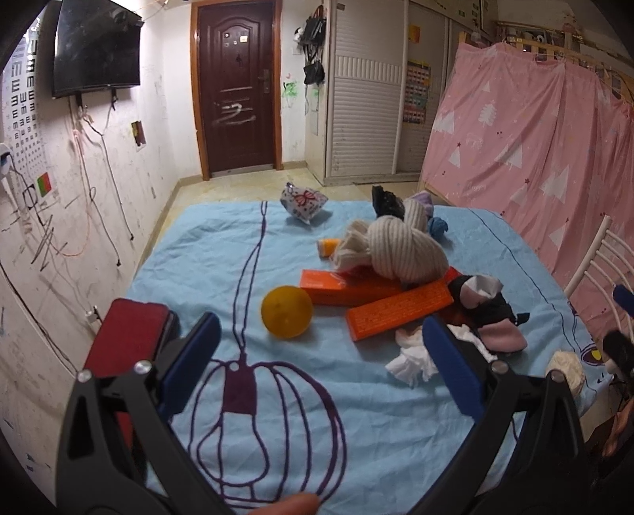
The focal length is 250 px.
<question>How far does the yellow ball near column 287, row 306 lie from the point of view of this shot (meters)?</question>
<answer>0.18 m</answer>
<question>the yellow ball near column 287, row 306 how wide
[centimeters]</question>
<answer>4 cm</answer>
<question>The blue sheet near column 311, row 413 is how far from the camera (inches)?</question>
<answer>5 in</answer>
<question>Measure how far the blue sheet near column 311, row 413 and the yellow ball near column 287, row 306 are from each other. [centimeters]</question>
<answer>8 cm</answer>
